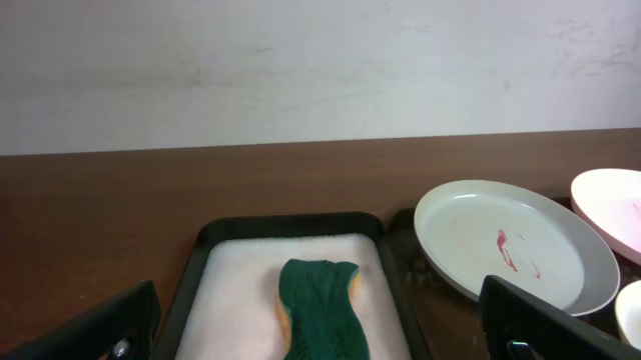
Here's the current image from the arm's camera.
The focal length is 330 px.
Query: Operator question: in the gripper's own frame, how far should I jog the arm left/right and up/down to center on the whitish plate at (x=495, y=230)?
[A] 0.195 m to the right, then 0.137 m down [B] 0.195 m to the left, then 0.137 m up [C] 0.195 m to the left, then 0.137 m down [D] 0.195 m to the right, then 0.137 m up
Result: A
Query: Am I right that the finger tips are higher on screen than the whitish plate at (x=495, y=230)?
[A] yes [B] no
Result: B
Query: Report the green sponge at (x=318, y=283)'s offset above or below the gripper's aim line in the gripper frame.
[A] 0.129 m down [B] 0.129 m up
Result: A
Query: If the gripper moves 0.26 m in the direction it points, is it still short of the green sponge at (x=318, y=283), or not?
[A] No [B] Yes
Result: A
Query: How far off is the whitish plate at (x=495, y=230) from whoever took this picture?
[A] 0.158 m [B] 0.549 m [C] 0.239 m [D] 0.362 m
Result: D
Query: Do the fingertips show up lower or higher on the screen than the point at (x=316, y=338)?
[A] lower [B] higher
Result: B
